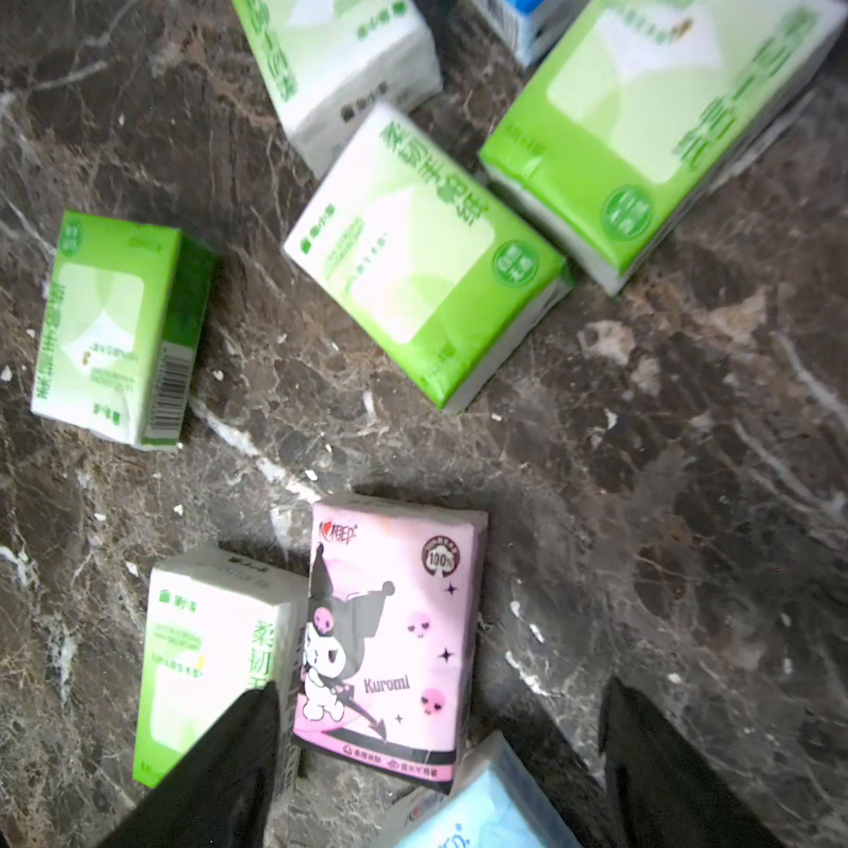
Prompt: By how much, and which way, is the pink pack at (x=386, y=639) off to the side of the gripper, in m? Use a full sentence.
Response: Centering the tool tip on the pink pack at (x=386, y=639) calls for a sideways translation of 0.015 metres to the left.

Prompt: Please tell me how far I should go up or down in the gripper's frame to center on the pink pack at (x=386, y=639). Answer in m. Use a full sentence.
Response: The up/down offset of the pink pack at (x=386, y=639) from the tool axis, in the gripper's frame, is 0.026 metres down.

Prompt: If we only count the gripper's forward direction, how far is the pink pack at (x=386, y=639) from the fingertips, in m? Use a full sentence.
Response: For the fingertips to be even with the pink pack at (x=386, y=639), the arm must advance 0.038 metres.

